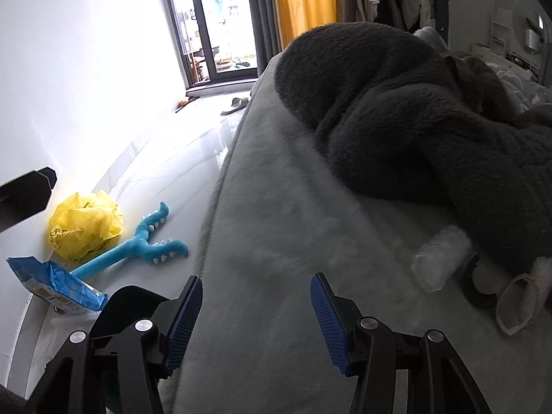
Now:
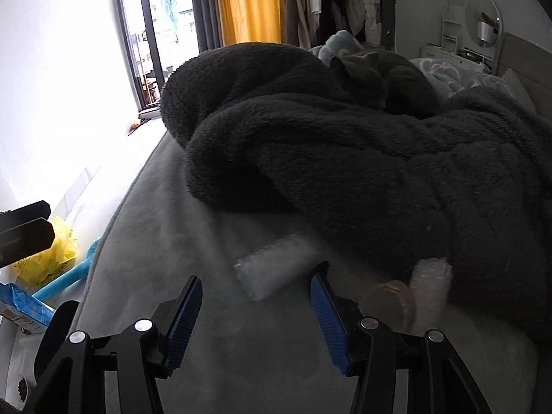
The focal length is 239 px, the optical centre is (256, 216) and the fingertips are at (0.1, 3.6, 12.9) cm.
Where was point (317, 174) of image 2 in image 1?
[486, 172]
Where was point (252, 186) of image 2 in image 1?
[408, 173]
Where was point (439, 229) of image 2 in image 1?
[548, 232]
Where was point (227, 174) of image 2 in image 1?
[389, 158]
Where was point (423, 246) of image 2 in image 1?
[538, 246]
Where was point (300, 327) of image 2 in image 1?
[460, 317]
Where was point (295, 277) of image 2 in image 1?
[458, 269]
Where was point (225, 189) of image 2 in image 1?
[382, 173]
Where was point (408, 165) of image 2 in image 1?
[522, 174]
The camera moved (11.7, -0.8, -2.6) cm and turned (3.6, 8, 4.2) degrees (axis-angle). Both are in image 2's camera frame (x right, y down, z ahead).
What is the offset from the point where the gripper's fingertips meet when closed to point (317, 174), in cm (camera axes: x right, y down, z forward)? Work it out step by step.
In image 1: (486, 172)
Lens distortion: too large to triangulate
Estimated depth: about 17.3 cm
Right of the camera: about 4.6 cm
Down from the camera: about -3.2 cm
Offset = (right, down, depth) - fingertips = (4.6, -3.2, 17.3) - (0.1, 3.6, 12.9) = (4.5, -6.8, 4.4) cm
Between the fingers? no
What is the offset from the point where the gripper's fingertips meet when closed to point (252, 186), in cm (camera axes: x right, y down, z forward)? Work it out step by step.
In image 1: (408, 173)
Lens distortion: too large to triangulate
Estimated depth: about 23.5 cm
Right of the camera = (x - centre x) * depth / focal length = (252 - 256) * 23.5 / 239 = -0.4 cm
Down from the camera = (y - centre y) * depth / focal length = (186 - 216) * 23.5 / 239 = -2.9 cm
Offset = (right, down, depth) - fingertips = (-0.4, -2.9, 23.5) - (0.1, 3.6, 12.9) = (-0.5, -6.5, 10.6) cm
Between the fingers? no
